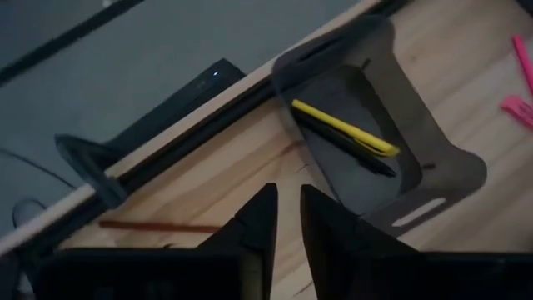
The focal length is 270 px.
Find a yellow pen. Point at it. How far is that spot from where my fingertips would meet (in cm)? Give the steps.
Where the fingertips would meet: pixel (293, 199), depth ≈ 11.0 cm
Yellow pen: pixel (375, 144), depth ≈ 31.2 cm
Ahead = object depth - fingertip depth = 31.2 - 11.0 = 20.2 cm
Right of the fingertips ≈ 11.4 cm
Down from the fingertips ≈ -2.8 cm
Straight-line distance = √(ahead² + right² + down²) = √(20.2² + 11.4² + (-2.8)²) = 23.4 cm
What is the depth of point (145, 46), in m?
1.252
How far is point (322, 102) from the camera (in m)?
0.334
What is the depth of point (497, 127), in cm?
33.3
